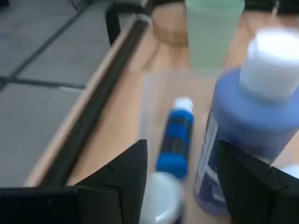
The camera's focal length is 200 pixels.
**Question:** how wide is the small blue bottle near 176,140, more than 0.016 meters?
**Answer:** Yes

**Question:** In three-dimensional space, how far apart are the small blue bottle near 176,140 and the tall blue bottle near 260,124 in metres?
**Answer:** 0.128 meters

